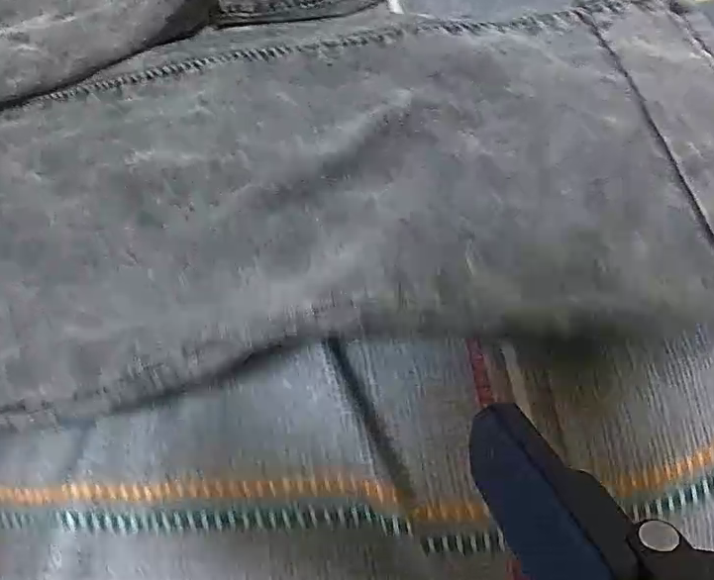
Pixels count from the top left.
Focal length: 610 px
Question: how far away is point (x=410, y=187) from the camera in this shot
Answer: 21.3 cm.

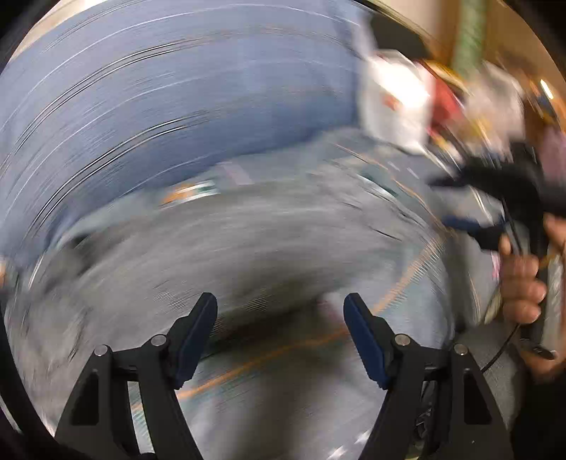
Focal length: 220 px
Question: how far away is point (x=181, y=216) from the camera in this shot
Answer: 27.7 cm.

